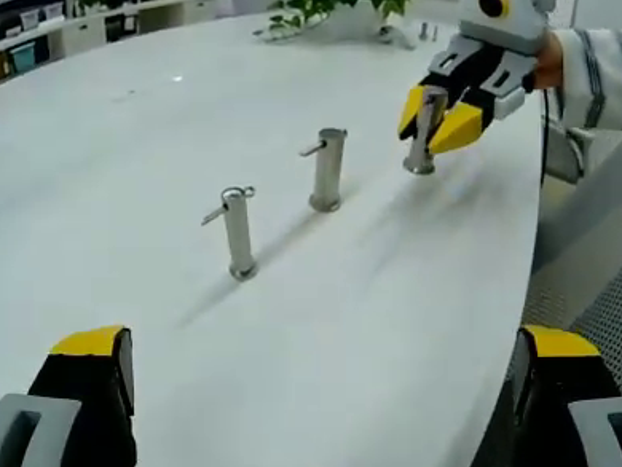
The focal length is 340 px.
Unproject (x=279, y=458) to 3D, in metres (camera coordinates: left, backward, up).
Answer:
(0.015, -0.137, -0.110)

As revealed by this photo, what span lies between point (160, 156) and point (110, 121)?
0.15m

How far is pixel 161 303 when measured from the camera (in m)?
0.20

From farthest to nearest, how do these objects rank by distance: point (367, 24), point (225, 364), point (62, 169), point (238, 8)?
point (238, 8) > point (367, 24) > point (62, 169) > point (225, 364)

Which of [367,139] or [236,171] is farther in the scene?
[367,139]

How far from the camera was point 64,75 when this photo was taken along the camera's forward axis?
0.57m

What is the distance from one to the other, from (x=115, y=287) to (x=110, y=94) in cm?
42.2

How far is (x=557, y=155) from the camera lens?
40.39 inches

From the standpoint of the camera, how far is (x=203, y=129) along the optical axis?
1.222 feet

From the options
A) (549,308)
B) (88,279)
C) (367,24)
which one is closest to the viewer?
(88,279)

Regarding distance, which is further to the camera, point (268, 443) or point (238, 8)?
point (238, 8)

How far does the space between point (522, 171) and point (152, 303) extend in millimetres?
404

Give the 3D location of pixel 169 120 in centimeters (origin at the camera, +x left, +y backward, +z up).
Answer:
(18.2, -38.8, 14.0)

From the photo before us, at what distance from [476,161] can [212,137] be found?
305mm

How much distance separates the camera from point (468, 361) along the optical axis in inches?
7.02

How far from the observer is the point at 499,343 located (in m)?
0.18

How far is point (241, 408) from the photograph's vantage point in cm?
15.5

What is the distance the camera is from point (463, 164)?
1.132ft

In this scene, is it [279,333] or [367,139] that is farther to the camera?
[367,139]

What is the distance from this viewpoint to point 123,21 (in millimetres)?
2894

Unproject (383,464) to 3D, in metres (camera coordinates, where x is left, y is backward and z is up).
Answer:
(-0.034, -0.135, -0.115)

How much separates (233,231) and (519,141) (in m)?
0.43

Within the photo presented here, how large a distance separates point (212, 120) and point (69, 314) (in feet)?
0.97
